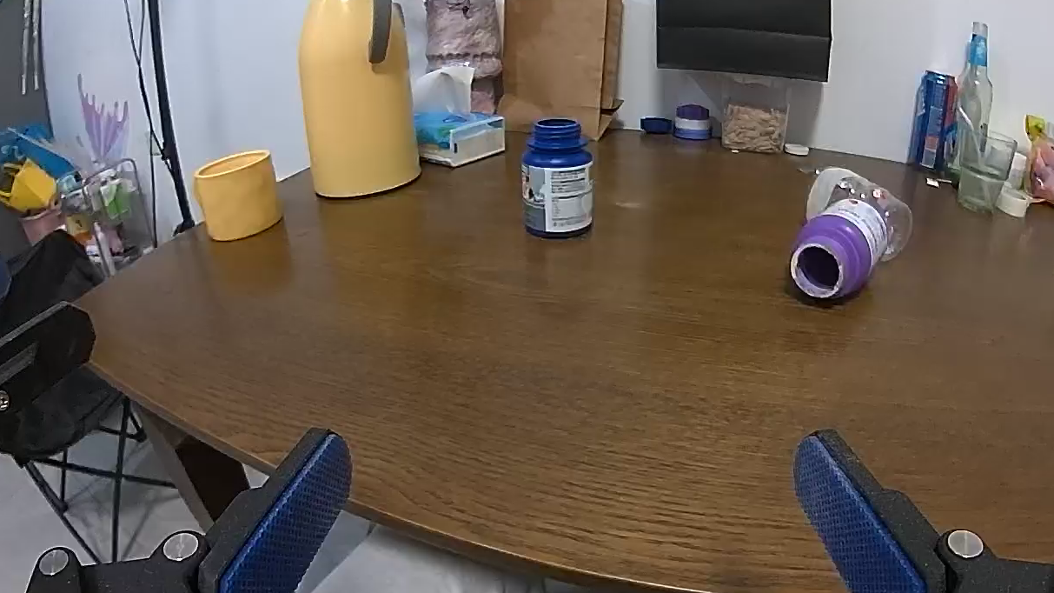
Q1. Suppose the picture is reflected across a vertical line. Would the blue bottle at (560, 189) then sit to the left or right of the yellow cup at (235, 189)?
Options: left | right
A1. left

Q2. If the aim is to nudge the yellow cup so it ends up further from the blue bottle at (560, 189), should the gripper contact the yellow cup on its right or left side from the camera's perspective?
Options: right | left
A2. right

